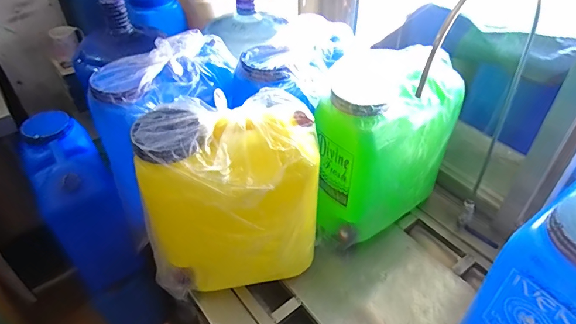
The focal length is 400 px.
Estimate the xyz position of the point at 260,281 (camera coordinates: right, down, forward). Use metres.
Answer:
(-0.062, 0.271, 0.915)

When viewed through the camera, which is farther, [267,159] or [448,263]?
[448,263]

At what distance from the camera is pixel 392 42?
1.275 metres

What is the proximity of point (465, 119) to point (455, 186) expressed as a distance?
20.0cm

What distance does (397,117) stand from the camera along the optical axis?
79.4 centimetres

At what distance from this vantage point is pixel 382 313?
0.908m

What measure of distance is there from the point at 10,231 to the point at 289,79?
1.078 meters

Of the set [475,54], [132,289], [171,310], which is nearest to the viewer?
[475,54]

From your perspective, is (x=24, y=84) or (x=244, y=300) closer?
(x=244, y=300)

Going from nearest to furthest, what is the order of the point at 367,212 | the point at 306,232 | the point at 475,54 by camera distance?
1. the point at 306,232
2. the point at 367,212
3. the point at 475,54

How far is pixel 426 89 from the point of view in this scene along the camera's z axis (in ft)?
2.710

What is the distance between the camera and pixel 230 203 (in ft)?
2.308

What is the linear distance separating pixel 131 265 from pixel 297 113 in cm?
75.8

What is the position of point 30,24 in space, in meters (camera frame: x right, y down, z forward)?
(-0.987, -0.526, 1.541)

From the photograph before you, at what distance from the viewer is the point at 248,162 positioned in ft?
2.304

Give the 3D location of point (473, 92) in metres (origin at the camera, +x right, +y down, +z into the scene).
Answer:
(0.519, -0.195, 1.123)

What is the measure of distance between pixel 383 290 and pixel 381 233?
0.156 m

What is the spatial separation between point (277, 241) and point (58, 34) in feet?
4.018

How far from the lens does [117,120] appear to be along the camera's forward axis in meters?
0.872

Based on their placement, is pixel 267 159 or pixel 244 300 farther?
pixel 244 300

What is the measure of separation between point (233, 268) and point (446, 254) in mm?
554

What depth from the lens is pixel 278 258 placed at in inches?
33.82

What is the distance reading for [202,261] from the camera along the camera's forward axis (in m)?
0.847
